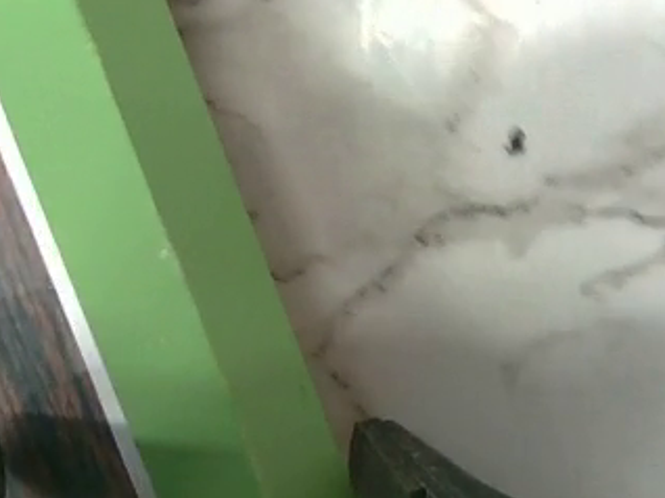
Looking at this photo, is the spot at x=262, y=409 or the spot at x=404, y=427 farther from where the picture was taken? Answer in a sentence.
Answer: Between the spot at x=262, y=409 and the spot at x=404, y=427, the object deeper in the scene is the spot at x=404, y=427.
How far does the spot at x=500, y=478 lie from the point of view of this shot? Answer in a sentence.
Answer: The distance between the camera and the spot at x=500, y=478 comes out to 5.7 in.
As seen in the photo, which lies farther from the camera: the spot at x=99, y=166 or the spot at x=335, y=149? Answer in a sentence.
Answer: Of the spot at x=99, y=166 and the spot at x=335, y=149, the one with the larger depth is the spot at x=335, y=149.
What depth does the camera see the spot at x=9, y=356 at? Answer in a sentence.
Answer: The distance between the lens and the spot at x=9, y=356 is 5.3 in.
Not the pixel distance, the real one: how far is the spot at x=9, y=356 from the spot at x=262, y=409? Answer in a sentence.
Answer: A string stretched from the spot at x=9, y=356 to the spot at x=262, y=409 would measure 1.9 in.
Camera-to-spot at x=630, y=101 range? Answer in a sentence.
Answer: The distance from the camera to the spot at x=630, y=101 is 5.0 in.
